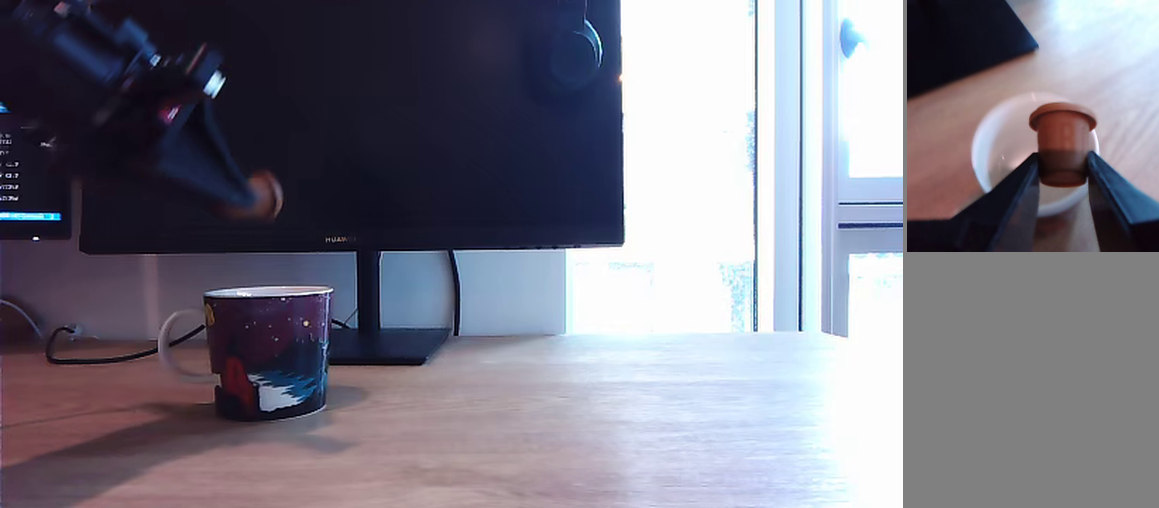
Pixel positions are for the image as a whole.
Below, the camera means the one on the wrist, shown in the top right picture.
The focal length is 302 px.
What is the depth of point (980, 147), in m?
0.204
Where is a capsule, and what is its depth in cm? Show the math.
Pixel: (1062, 142)
Edge pixels: (1062, 103), (1062, 187)
Size in pixels = 187 − 103 = 84 px
Actual size ≈ 3.3 cm
Depth = focal length × actual size / size in pixels = 302 × 3.3 / 84 = 11.9 cm
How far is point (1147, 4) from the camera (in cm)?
43.4
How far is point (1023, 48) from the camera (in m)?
0.370
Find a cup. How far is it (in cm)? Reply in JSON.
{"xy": [990, 156], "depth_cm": 21.2}
